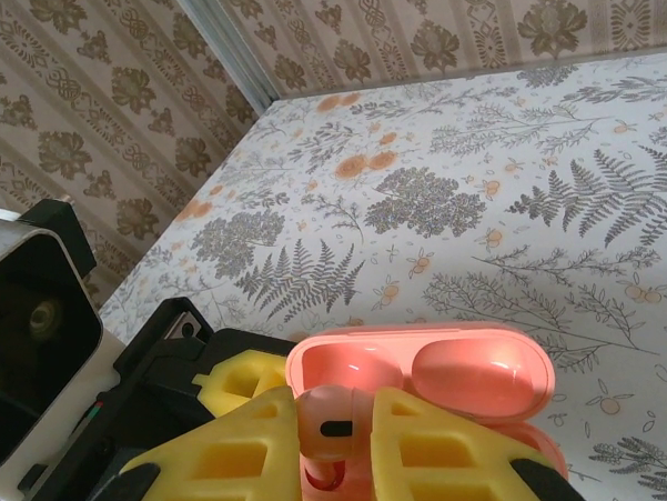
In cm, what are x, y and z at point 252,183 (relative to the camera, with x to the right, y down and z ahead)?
(-11.3, -9.3, 60.5)

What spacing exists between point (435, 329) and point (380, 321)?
0.26 m

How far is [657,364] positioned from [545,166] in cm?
18.9

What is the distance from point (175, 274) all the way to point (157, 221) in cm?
19.8

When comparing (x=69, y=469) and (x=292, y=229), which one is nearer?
(x=69, y=469)

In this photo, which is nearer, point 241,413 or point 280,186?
point 241,413

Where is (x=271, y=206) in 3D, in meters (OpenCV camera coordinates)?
(-0.078, -0.056, 0.546)

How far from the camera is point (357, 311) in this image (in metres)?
0.37

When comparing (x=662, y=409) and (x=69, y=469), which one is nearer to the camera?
(x=69, y=469)

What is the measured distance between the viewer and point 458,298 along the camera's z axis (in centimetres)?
33.4

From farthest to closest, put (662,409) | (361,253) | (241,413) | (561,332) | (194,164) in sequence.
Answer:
(194,164) → (361,253) → (561,332) → (662,409) → (241,413)

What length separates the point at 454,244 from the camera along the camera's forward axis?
0.37 meters

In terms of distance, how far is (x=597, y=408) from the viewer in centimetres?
24.6

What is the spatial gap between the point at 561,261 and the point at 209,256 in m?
0.40

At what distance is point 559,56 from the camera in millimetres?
480

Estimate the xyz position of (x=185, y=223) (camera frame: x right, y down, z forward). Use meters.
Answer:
(-0.215, -0.039, 0.629)

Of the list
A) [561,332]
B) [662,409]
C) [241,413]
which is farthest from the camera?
[561,332]

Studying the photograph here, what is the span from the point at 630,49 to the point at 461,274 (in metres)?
0.31

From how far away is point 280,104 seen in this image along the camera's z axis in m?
0.74

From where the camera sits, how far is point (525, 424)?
92 mm

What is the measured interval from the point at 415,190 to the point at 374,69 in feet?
0.97

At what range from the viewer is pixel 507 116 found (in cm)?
43.8

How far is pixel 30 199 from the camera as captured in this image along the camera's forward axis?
57.6cm
